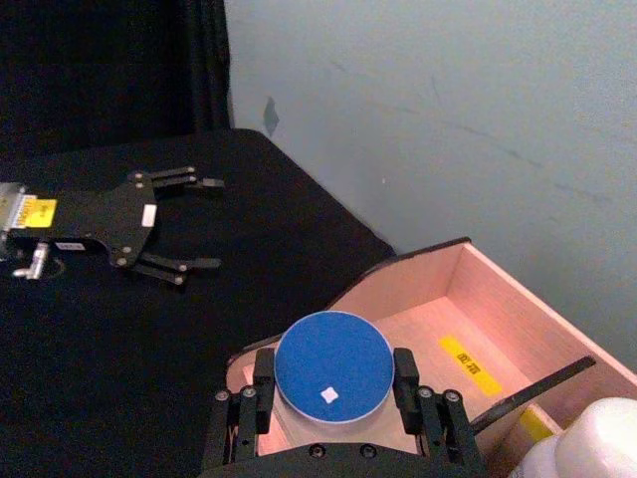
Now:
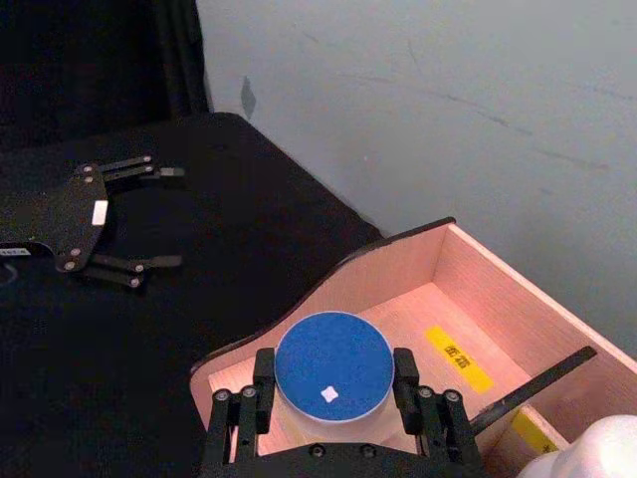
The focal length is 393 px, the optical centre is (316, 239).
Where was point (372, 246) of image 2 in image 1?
[394, 259]
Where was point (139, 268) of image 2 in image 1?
[183, 267]
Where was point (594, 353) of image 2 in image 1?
[593, 362]
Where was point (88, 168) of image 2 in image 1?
[138, 175]
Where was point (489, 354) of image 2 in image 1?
[497, 362]
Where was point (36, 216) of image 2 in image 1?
[94, 216]
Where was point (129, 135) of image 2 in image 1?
[157, 146]
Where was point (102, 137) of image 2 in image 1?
[131, 146]
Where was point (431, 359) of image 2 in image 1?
[443, 365]
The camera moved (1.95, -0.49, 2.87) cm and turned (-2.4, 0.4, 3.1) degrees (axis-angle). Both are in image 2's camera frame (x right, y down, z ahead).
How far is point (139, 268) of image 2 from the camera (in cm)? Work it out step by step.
Same point in image 1: (183, 267)
Lens distortion: small
With the camera's turn undone = (183, 267) rotated by (2.4, -0.4, -3.1) degrees = (182, 258)
Disparity in x = 182 − 139 = 43 px
Pixels from centre = 182 − 316 = -134 px
Depth = (focal length × move right − pixels from centre × move ahead) ÷ disparity = (393 × 1.95 − (-134) × 2.87) ÷ 43 = (766.35 − (-384.58)) ÷ 43 = 1150.93 ÷ 43 = 26.8 cm
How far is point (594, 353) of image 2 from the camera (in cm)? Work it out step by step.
Same point in image 1: (593, 362)
Lens distortion: small
With the camera's turn undone = (593, 362) rotated by (2.4, -0.4, -3.1) degrees = (592, 329)
Disparity in y = 329 − 353 = -24 px
Pixels from centre = 329 − 239 = 90 px
Depth = (focal length × move down − pixels from centre × move ahead) ÷ disparity = (393 × (-0.49) − 90 × 2.87) ÷ (-24) = (-192.57 − 258.3) ÷ (-24) = -450.87 ÷ (-24) = 18.8 cm
